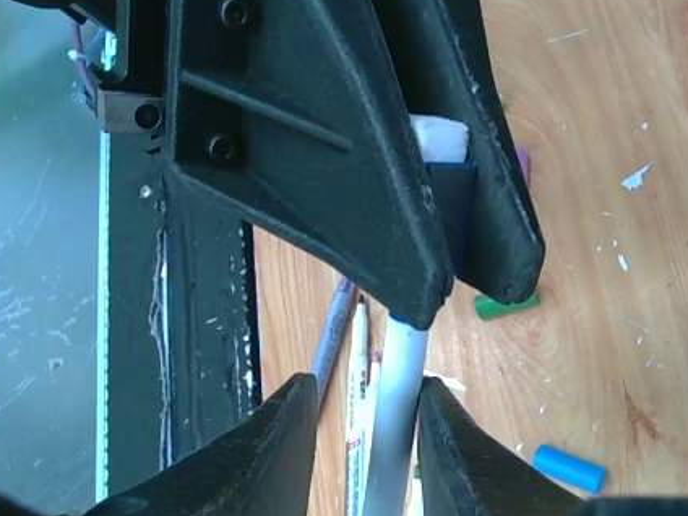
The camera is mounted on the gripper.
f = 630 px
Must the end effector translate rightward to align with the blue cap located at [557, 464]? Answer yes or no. Yes
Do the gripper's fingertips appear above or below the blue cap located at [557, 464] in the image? Above
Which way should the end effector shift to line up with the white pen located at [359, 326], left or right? left
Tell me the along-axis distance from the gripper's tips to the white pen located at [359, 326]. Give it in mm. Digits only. 135
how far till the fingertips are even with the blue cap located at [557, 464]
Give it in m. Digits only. 0.049
